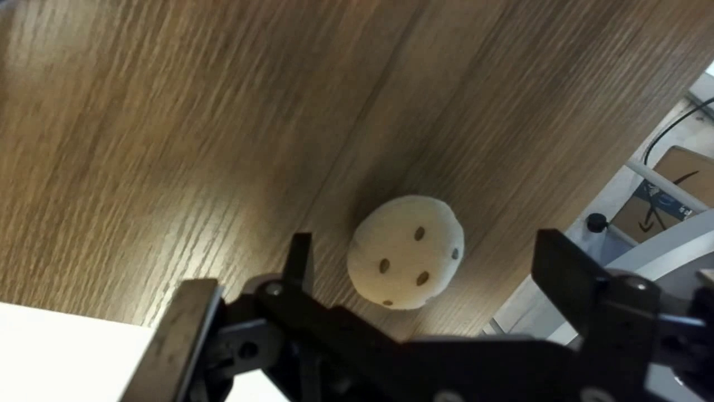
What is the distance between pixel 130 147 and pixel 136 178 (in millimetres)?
12

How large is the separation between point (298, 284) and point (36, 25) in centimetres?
10.9

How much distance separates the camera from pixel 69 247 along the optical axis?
15.9 centimetres

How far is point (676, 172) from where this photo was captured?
1.412 m

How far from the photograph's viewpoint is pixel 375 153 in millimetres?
172

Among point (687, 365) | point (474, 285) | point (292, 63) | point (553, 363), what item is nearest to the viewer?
point (553, 363)

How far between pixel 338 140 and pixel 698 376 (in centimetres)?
13.4

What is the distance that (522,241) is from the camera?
0.222 meters

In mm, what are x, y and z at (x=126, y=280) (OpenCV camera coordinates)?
(-97, 33, 173)

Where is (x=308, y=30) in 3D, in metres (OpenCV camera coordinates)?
(-0.017, -0.059, 0.141)

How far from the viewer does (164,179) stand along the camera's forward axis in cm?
15.5

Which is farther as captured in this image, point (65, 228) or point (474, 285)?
point (474, 285)

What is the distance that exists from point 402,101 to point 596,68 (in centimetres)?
9.0

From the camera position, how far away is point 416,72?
0.158m

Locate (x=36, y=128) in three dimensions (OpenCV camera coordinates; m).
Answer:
(-0.105, -0.024, 0.135)

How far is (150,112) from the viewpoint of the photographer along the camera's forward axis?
0.141 m

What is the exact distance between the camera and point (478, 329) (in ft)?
0.822

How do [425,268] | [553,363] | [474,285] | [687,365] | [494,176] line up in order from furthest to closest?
[474,285] → [494,176] → [425,268] → [687,365] → [553,363]

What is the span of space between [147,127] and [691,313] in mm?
176

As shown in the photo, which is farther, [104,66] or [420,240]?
[420,240]

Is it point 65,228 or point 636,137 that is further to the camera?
point 636,137

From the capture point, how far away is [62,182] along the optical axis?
0.478ft

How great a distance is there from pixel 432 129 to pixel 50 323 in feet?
0.599
